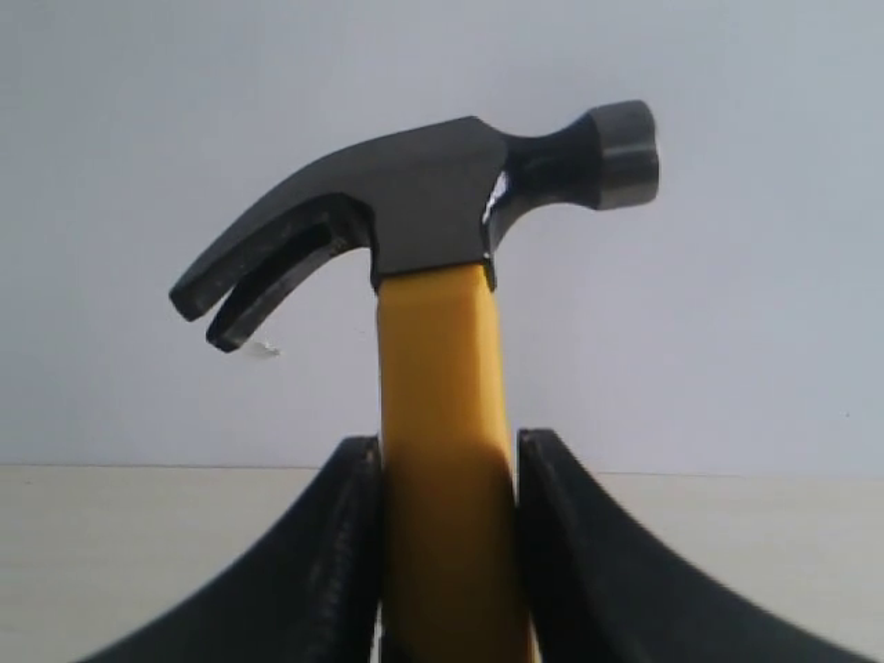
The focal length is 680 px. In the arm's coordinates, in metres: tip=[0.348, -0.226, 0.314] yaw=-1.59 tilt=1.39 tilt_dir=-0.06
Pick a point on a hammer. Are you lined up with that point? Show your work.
Hammer: at (431, 359)
Going straight down, the gripper lands at: (449, 481)
Gap right in the picture ≈ -0.008 m
Gap up in the picture ≈ 0.001 m
Picture right, in the arm's axes = (cos(yaw), sin(yaw)) = (cos(-1.59), sin(-1.59)) = (-0.019, -1.000)
Picture up, in the arm's axes = (-sin(yaw), cos(yaw)) = (1.000, -0.019)
Move = gap right × picture right + gap up × picture up = -0.008 × (-0.019, -1.000) + 0.001 × (1.000, -0.019) = (0.001, 0.008) m
New position = tip + move = (0.348, -0.226) + (0.001, 0.008) = (0.349, -0.218) m
Distance to move = √(0.001² + 0.008²) = 0.008 m
Lined up (within 0.02 m)? 0.008 < 0.02, so yes
